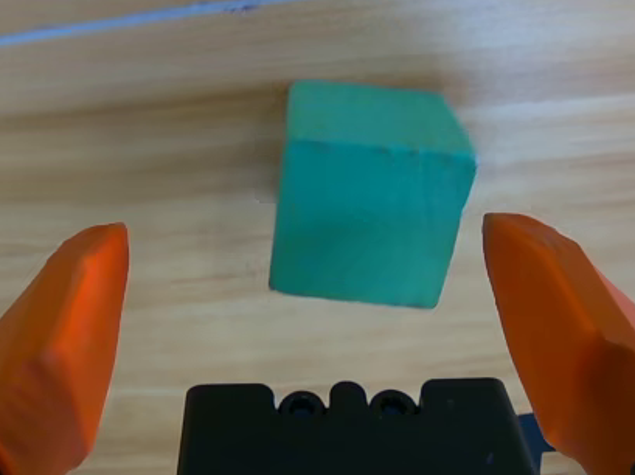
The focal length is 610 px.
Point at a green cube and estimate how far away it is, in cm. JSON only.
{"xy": [371, 196], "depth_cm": 13.0}
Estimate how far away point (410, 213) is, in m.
0.131
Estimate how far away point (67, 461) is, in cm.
10.2
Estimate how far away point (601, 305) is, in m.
0.098
